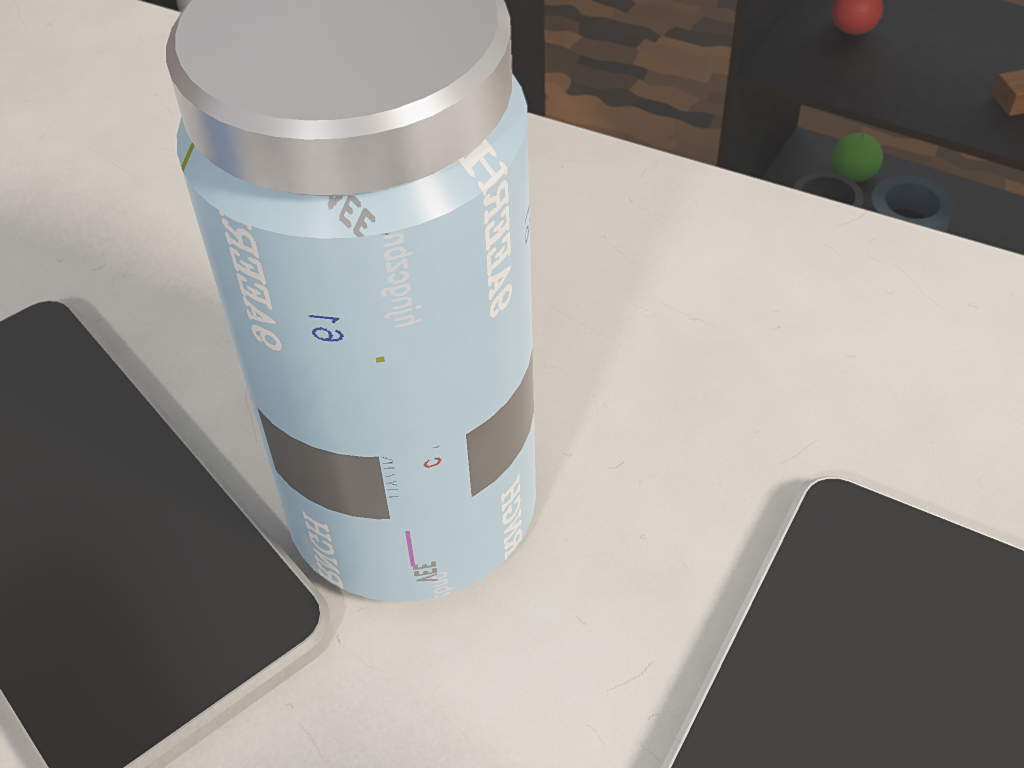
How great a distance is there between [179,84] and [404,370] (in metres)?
0.063

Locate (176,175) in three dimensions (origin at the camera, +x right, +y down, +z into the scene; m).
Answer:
(-0.109, -0.068, 0.396)

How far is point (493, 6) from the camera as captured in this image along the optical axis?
0.204 meters

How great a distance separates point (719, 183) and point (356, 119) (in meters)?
0.221

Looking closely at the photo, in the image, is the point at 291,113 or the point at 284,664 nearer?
the point at 291,113

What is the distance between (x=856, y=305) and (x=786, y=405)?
45 mm

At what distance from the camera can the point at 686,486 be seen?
0.310 metres

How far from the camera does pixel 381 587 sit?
27.9 centimetres

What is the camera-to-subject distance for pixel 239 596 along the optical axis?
283mm

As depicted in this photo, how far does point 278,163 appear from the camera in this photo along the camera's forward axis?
0.190 metres

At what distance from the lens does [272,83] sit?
0.191 meters

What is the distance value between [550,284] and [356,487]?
0.418ft

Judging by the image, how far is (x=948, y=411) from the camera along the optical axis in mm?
323

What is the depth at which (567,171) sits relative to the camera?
1.286 feet

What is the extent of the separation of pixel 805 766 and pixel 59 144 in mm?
308

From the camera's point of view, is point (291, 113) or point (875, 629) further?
point (875, 629)

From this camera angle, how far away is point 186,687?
0.268m

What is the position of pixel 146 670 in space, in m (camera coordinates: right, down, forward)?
(-0.081, 0.064, 0.271)

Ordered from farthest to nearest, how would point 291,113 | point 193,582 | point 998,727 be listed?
point 193,582
point 998,727
point 291,113

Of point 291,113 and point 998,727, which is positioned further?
point 998,727

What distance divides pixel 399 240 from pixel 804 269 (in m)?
0.192

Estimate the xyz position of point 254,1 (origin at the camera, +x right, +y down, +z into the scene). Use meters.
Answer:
(-0.044, -0.065, 0.207)

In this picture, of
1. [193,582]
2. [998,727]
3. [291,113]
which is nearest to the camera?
[291,113]
